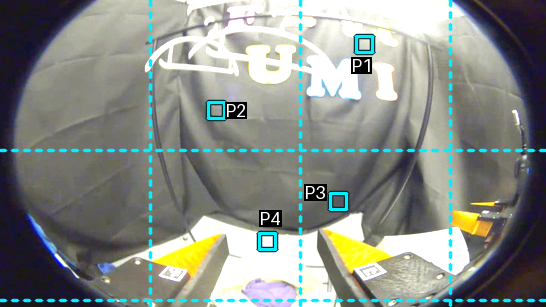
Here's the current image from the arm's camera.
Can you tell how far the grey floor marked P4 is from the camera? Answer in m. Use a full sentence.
The distance between the lens and the grey floor marked P4 is 1.169 metres.

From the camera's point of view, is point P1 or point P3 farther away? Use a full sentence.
Of point P3 and point P1, the more remote from the camera is point P3.

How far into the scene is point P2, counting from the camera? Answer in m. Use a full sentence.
From the lens, point P2 is about 1.069 metres away.

